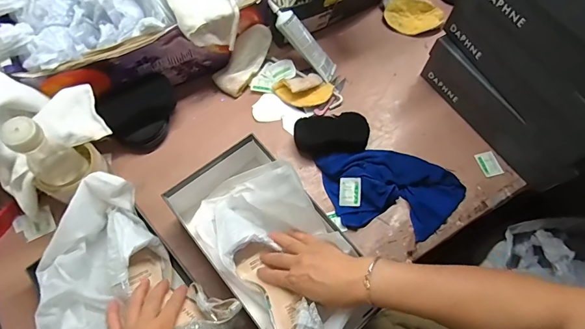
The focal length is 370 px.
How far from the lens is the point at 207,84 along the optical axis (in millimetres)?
679

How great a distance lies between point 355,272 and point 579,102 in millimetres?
360

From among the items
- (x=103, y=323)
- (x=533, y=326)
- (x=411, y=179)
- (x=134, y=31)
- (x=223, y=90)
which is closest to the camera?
(x=533, y=326)

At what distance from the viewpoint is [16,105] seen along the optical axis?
0.485m

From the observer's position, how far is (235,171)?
0.604 meters

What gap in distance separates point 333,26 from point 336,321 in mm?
565

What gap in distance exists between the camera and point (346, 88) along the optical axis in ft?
2.295

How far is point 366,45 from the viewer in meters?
0.737

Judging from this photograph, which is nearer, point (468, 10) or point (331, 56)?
point (468, 10)

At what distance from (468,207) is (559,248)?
22.0 centimetres

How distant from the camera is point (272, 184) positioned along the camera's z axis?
1.704ft

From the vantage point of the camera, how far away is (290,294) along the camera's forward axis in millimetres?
475

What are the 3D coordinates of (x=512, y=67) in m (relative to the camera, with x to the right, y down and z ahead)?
(0.319, -0.141, 0.534)

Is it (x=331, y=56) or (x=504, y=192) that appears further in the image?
(x=331, y=56)

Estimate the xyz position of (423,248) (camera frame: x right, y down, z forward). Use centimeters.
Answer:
(20.5, 13.0, 57.6)

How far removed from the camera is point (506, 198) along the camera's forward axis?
619 mm

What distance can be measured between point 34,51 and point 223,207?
0.344 m

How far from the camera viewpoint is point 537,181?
592 mm

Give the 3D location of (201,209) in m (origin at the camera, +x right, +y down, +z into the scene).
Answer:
(-0.137, 0.068, 0.558)

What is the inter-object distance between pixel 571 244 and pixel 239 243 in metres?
0.694

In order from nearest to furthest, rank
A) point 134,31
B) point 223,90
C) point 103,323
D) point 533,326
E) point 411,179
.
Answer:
1. point 533,326
2. point 103,323
3. point 134,31
4. point 411,179
5. point 223,90

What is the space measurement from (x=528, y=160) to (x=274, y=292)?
0.451m

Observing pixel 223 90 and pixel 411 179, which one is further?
pixel 223 90
